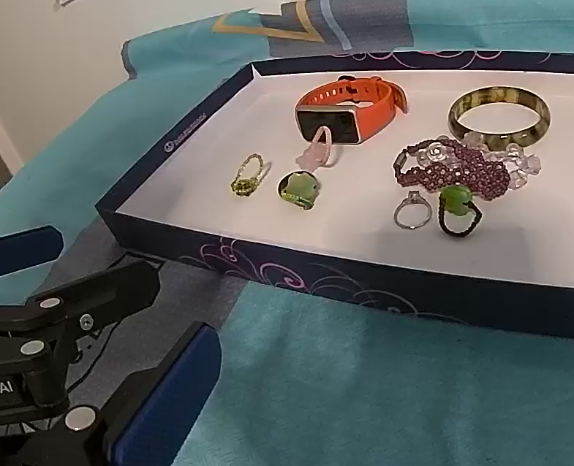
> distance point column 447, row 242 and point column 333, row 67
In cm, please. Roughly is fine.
It's about 19 centimetres.
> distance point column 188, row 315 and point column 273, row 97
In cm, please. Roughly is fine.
It's about 21 centimetres.
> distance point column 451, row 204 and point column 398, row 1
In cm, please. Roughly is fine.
It's about 26 centimetres.
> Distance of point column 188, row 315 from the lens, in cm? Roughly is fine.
It's 22 centimetres away.
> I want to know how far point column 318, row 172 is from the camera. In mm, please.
The depth is 263 millimetres.
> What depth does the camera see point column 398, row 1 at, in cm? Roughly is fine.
It's about 36 centimetres away.
